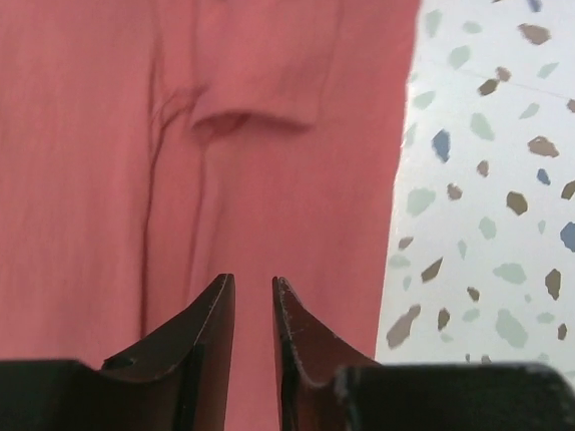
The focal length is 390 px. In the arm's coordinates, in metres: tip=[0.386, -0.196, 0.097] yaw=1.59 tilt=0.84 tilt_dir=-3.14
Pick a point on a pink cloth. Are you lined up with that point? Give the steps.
Pink cloth: pixel (170, 130)
Where the gripper would land if lowered straight down: (255, 260)
Error right in the picture ≈ -0.050 m
Error up in the picture ≈ 0.076 m
Picture right, in the arm's axes = (cos(yaw), sin(yaw)) = (cos(1.59), sin(1.59)) = (-0.019, 1.000)
Picture up, in the arm's axes = (-sin(yaw), cos(yaw)) = (-1.000, -0.019)
Move = error right × picture right + error up × picture up = -0.050 × (-0.019, 1.000) + 0.076 × (-1.000, -0.019) = (-0.075, -0.051) m
New position = tip + move = (0.386, -0.196) + (-0.075, -0.051) = (0.311, -0.247) m
Length of the move = √((-0.075)² + (-0.051)²) = 0.091 m
Lined up (within 0.02 m)? 0.091 ≥ 0.02, so no
